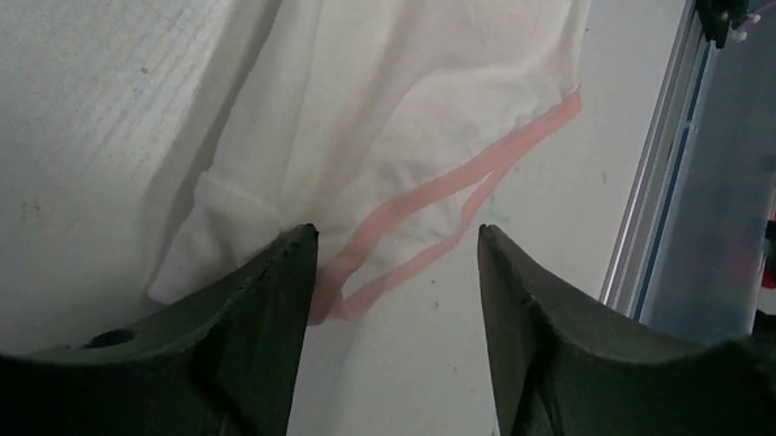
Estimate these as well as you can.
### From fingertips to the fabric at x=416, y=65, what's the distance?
6.6 cm

